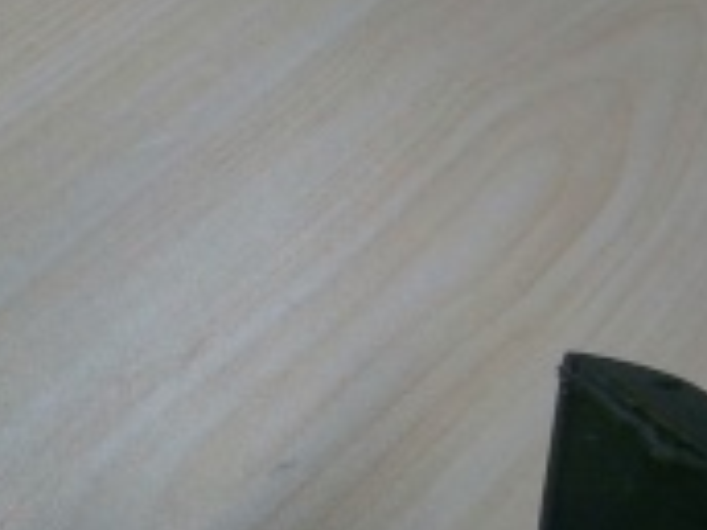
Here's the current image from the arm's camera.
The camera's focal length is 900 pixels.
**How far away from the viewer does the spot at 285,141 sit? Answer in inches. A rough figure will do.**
I'd estimate 7 in.

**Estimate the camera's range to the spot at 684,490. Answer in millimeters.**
The depth is 76 mm.

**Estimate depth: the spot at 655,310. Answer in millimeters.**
Somewhere near 168 mm.

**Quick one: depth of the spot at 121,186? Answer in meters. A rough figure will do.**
It's 0.15 m away.

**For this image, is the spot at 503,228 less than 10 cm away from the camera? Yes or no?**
No

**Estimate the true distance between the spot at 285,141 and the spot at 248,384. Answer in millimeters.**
About 51 mm.

